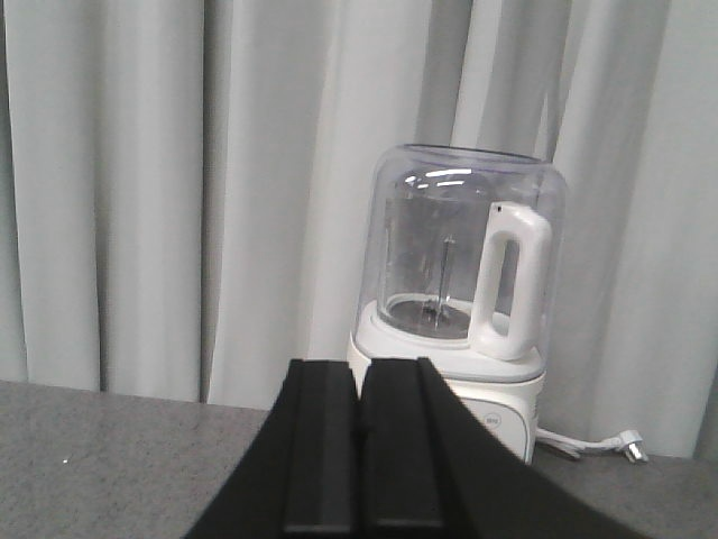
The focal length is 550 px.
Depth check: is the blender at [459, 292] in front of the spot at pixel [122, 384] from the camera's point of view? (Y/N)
Y

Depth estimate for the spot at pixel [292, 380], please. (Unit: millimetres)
102 mm

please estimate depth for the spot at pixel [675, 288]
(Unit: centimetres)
67.4 cm

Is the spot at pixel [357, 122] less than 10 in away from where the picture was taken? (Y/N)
N

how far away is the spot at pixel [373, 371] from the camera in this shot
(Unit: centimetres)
10.4 cm

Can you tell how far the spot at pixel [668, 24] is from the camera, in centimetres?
62.3 cm

